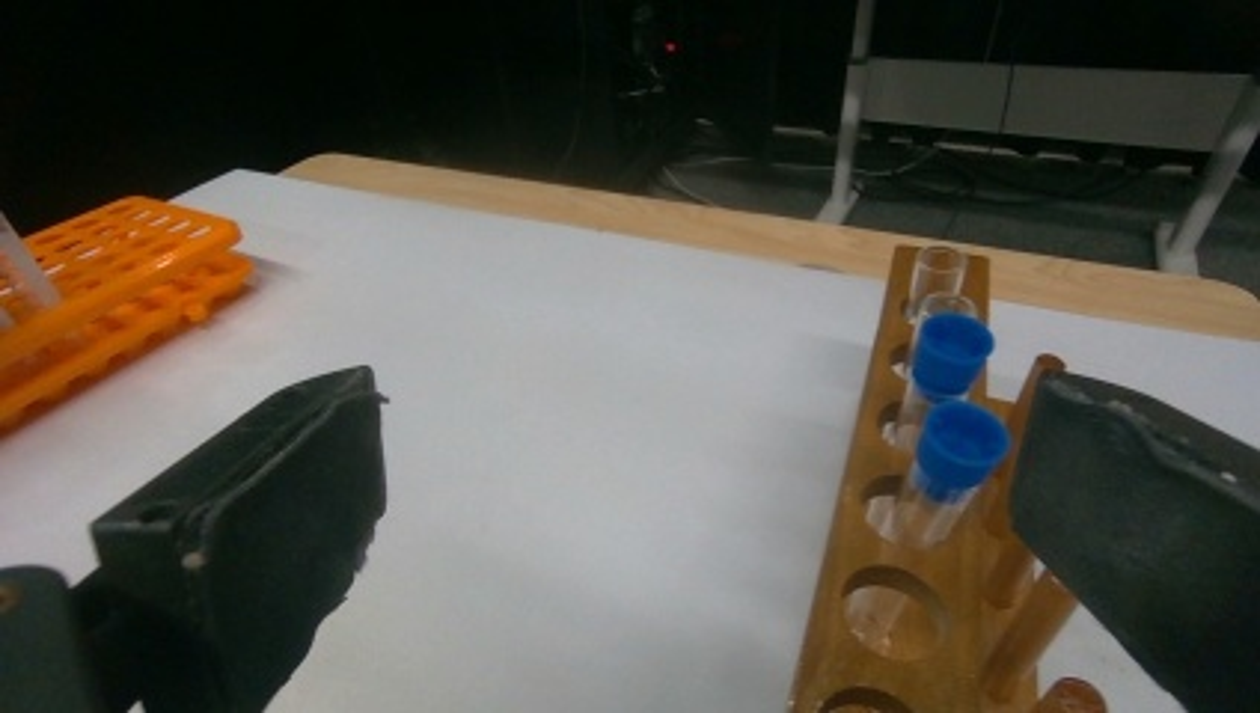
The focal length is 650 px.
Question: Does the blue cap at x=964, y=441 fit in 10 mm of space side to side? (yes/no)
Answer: no

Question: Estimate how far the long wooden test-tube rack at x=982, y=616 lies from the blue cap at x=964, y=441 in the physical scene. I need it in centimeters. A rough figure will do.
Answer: approximately 4 cm

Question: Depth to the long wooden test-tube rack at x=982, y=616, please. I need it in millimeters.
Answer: approximately 141 mm

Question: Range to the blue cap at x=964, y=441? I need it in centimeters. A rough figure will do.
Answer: approximately 14 cm

